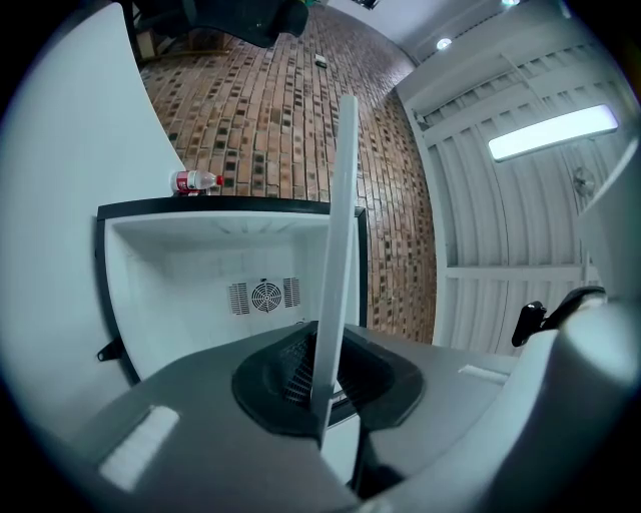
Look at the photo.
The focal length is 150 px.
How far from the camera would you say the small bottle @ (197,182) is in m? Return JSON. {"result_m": 0.371}
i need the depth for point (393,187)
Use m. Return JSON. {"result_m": 0.927}
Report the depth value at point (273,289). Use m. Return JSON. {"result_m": 0.395}
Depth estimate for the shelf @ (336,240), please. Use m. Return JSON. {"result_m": 0.068}
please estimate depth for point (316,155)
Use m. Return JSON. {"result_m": 0.684}
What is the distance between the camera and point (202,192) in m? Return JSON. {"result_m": 0.414}
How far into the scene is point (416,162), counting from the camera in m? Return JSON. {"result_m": 1.115}
